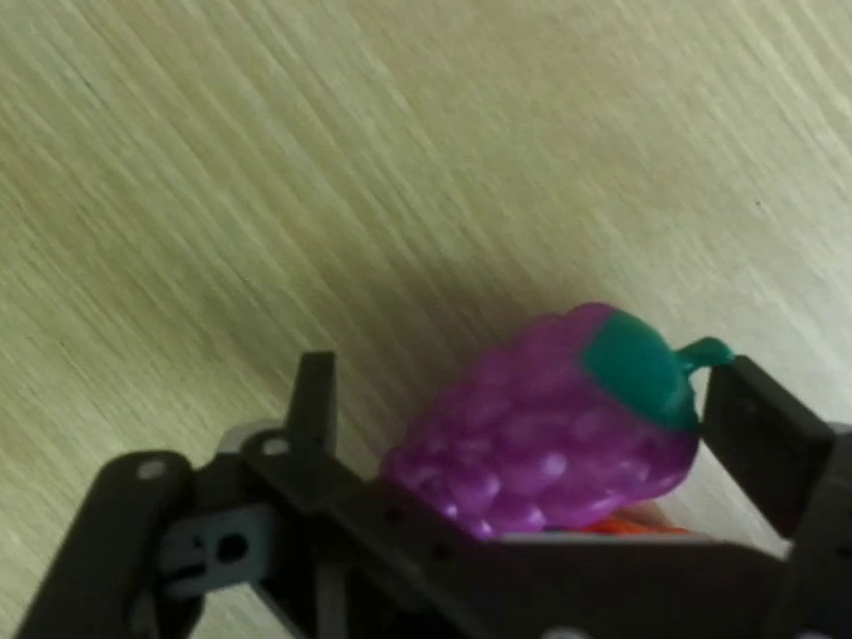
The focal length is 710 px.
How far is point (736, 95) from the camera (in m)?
0.17
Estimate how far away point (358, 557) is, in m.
0.09
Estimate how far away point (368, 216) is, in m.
0.17
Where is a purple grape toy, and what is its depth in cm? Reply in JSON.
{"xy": [538, 417], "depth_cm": 13.6}
